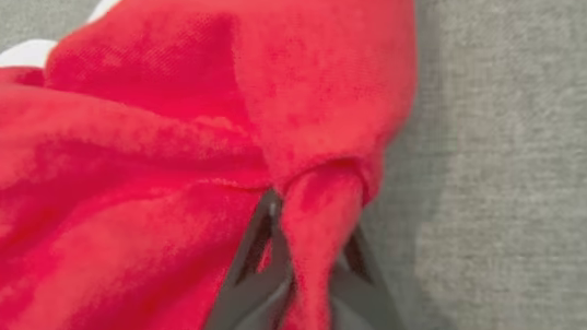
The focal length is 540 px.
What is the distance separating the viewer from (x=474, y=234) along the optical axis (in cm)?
9.5

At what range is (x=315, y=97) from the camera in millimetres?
94

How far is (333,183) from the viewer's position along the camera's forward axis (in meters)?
0.088

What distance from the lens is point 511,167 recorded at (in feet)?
0.313

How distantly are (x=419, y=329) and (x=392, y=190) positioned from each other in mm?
26

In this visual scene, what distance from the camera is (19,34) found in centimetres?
17.9

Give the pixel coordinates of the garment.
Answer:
(40,225)

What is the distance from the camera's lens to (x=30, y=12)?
179 millimetres

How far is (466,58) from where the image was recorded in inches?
4.13

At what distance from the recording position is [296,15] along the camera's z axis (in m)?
0.098

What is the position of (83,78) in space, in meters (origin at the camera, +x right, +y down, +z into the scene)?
(-0.049, -0.020, 0.123)

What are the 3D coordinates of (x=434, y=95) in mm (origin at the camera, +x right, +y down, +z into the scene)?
(28, -14, 106)
